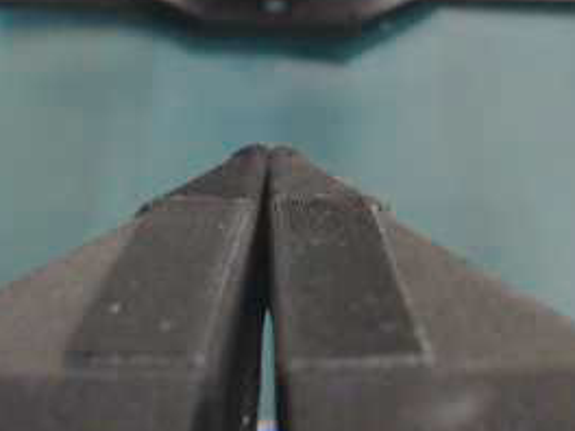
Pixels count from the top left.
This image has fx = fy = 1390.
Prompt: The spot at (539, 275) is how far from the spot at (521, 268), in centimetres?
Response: 0.8

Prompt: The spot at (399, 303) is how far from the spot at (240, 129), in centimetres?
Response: 54.8

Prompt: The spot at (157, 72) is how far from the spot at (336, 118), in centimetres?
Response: 9.9

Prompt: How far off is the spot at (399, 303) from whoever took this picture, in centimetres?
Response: 9.9

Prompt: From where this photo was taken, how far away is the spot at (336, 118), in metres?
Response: 0.653

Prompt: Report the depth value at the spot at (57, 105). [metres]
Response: 0.662

